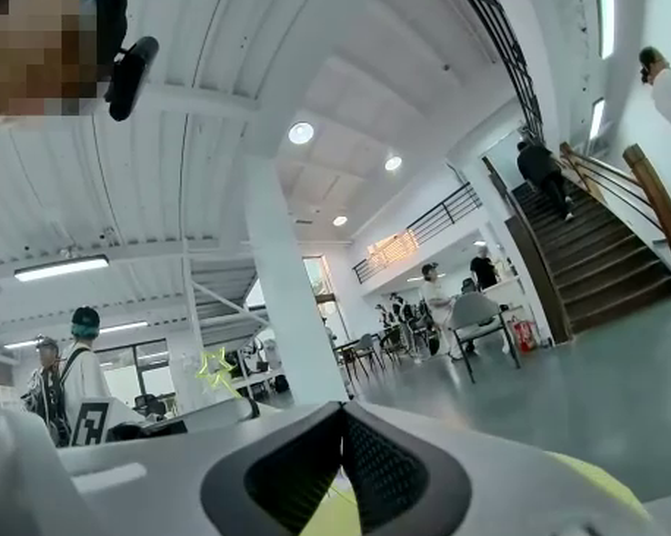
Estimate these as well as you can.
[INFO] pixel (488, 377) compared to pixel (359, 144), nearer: Pixel (488, 377).
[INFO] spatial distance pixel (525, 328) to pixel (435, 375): 3.8 ft.
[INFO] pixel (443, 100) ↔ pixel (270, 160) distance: 21.0 ft.
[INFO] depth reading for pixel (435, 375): 7.7 ft.
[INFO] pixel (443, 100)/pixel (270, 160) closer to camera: Pixel (270, 160).
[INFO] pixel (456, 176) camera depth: 20.0 ft.
